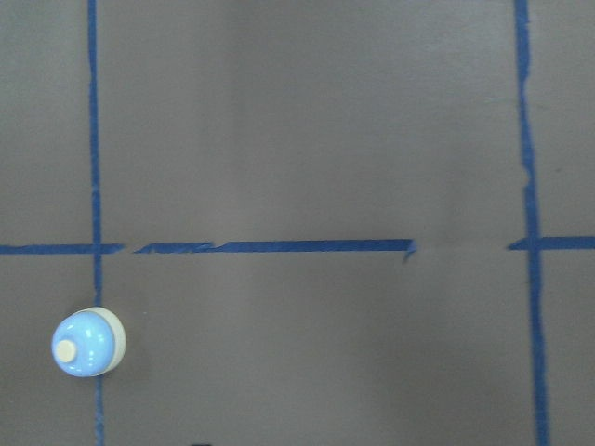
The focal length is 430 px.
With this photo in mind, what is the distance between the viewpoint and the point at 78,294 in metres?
0.432

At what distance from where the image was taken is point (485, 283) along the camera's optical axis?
34.5 centimetres

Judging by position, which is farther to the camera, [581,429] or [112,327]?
[112,327]

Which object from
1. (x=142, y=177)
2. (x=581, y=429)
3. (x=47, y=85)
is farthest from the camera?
(x=47, y=85)

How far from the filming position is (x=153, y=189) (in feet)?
1.361

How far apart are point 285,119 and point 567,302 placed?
0.897 ft

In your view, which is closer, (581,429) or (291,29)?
(581,429)

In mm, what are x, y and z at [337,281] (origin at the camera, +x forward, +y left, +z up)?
(372, -34, -52)

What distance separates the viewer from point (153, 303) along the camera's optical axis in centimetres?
41.2

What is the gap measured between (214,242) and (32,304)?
0.215 meters

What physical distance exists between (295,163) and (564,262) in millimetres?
231

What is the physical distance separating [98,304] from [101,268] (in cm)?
3.5

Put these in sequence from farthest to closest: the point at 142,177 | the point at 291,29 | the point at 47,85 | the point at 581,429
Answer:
1. the point at 47,85
2. the point at 142,177
3. the point at 291,29
4. the point at 581,429

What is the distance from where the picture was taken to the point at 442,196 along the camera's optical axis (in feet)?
1.160

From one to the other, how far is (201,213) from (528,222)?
0.918 feet

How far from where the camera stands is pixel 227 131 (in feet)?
1.307

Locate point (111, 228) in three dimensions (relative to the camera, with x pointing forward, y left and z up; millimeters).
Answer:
(425, 185, -6)

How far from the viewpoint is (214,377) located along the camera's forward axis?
0.396 metres

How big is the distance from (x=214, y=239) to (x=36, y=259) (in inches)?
7.88

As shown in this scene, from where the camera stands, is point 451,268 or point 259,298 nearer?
point 451,268

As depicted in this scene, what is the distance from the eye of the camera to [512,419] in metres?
0.338

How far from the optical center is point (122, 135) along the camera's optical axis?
42.5 cm

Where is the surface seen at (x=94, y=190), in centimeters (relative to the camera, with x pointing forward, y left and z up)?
(43.1, 20.5, 3.2)
